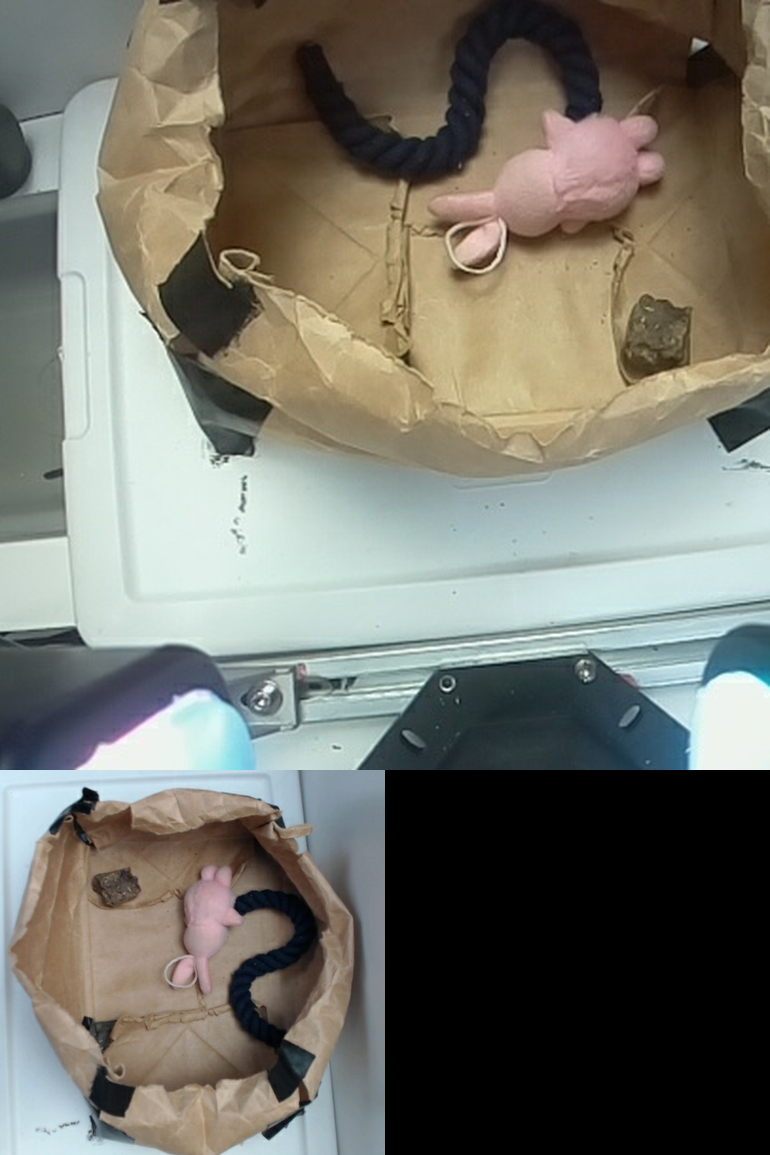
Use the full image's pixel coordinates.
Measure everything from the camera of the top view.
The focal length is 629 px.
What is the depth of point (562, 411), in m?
0.295
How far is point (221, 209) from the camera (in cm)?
30.6
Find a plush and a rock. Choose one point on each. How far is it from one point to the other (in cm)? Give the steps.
Plush: at (562, 177), depth ≈ 26.6 cm
Rock: at (655, 336), depth ≈ 27.6 cm
Difference across the image ≈ 7.9 cm
Depth difference = 27.6 - 26.6 = 1.0 cm
Distance = sqrt(difference across the image^2 + depth difference^2) = sqrt(7.9^2 + 1.0^2) = 8.0 cm
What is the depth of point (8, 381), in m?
0.379
